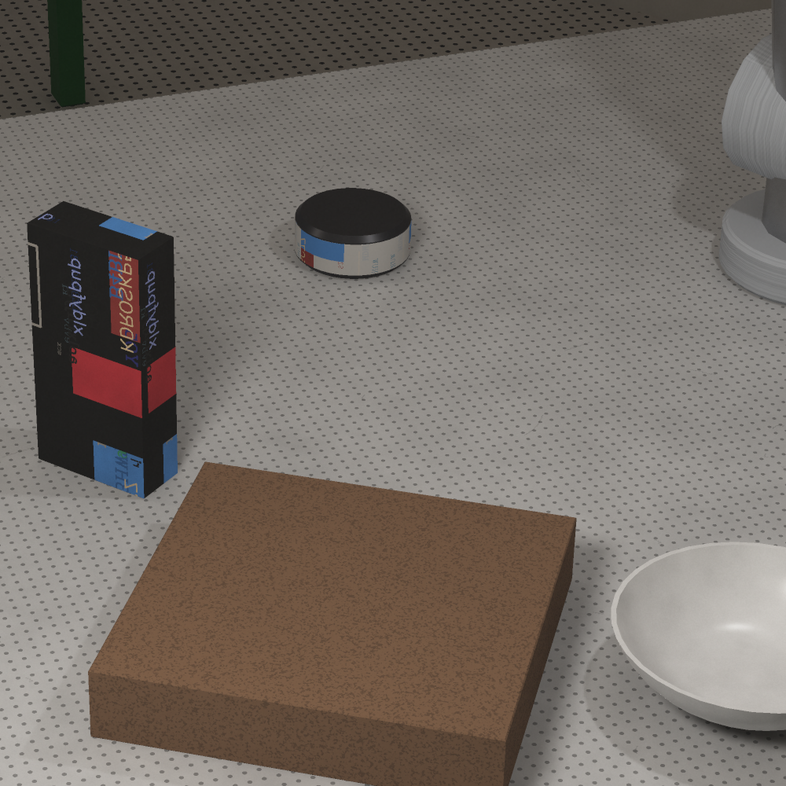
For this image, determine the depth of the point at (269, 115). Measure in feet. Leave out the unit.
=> 7
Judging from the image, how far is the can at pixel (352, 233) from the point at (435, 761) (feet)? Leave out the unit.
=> 2
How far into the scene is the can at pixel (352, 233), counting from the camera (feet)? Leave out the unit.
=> 6
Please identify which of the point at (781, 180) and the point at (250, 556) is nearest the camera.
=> point at (250, 556)
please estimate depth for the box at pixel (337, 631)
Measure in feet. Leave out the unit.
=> 5
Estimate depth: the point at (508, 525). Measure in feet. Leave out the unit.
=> 5
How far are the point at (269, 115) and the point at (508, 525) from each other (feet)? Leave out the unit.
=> 2
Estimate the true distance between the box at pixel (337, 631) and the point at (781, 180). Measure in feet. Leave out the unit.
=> 2
